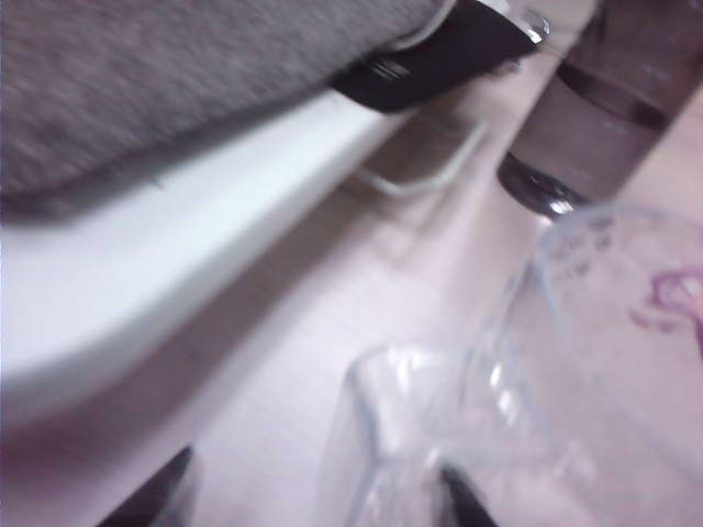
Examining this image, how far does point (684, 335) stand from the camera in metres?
0.255

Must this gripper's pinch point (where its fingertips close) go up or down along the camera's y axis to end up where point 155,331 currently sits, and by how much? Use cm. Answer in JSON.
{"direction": "up", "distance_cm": 2.4}

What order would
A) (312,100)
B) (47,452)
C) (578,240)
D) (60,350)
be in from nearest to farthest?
(60,350), (47,452), (312,100), (578,240)

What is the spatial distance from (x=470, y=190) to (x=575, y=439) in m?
0.150

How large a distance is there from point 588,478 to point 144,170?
18.0cm

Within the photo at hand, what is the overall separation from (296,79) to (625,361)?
194mm

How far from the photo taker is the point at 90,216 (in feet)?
0.384

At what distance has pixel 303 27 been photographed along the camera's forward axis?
0.198 m

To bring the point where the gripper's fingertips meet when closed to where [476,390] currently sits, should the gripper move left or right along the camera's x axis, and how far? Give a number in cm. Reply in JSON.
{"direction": "right", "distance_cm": 5.4}

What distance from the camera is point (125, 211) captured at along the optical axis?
0.121 metres

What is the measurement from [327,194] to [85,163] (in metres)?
0.146

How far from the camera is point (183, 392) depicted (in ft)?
0.514

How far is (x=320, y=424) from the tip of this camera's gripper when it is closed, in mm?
69

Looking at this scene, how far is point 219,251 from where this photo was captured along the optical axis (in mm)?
123

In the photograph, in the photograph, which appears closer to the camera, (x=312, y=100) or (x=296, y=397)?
(x=296, y=397)

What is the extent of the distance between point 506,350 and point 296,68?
0.141 meters

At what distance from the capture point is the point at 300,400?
0.545 feet

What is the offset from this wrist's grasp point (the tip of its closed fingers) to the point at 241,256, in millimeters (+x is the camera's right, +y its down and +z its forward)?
(-22, -40, 37)

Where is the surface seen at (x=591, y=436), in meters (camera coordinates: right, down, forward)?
(0.090, 0.067, 0.197)

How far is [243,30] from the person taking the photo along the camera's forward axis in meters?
0.183

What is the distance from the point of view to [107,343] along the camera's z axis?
99 millimetres

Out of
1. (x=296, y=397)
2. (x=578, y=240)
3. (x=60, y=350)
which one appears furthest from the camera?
(x=578, y=240)

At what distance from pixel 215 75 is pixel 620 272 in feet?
0.764

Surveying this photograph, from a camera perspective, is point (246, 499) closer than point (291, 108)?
Yes

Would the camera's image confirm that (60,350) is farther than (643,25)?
No

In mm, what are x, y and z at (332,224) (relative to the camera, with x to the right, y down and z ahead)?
(-13, -19, 235)

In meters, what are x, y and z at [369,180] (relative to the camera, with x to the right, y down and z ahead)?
(0.004, -0.040, 0.234)
